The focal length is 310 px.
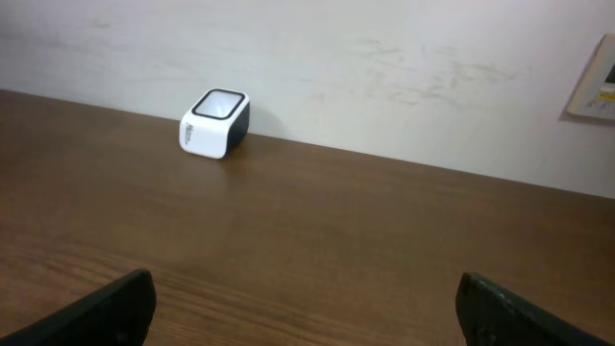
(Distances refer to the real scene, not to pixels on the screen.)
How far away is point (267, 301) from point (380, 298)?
113mm

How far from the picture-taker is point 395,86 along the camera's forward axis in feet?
1.846

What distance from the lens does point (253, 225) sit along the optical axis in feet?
1.294

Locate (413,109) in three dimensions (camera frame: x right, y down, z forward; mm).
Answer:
(201, -116, 574)

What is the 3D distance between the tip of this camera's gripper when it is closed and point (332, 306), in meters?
0.227

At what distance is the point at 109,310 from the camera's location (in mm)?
73

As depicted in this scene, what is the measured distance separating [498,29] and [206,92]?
1.757ft

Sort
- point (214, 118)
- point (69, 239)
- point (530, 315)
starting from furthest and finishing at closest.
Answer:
point (214, 118) → point (69, 239) → point (530, 315)

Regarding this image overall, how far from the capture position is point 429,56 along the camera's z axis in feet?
1.735

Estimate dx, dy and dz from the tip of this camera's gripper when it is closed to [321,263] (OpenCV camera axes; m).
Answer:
(0.019, 0.068, 0.252)

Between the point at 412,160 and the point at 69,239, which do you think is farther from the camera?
the point at 412,160

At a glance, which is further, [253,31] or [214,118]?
[253,31]

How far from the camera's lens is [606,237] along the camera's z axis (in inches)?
18.11

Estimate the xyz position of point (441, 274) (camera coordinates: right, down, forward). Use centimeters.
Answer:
(15.6, 11.7, 35.3)

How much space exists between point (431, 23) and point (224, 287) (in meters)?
0.500

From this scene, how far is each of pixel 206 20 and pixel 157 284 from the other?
479 millimetres

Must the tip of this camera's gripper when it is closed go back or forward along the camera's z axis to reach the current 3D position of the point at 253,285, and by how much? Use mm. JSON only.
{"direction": "forward", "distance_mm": 215}

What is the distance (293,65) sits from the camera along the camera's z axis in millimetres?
582

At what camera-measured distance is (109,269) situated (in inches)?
12.12

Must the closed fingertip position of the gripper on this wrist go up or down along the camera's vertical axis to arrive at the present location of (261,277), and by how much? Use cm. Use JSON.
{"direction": "down", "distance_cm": 7.4}

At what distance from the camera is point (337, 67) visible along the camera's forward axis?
0.568 metres

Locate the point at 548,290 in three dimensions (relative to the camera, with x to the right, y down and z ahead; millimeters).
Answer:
(275, 134, 349)

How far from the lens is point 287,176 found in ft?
1.683

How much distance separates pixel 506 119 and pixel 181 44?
0.623 m

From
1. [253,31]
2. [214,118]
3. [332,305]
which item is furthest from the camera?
[253,31]

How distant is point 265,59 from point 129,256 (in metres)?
0.414
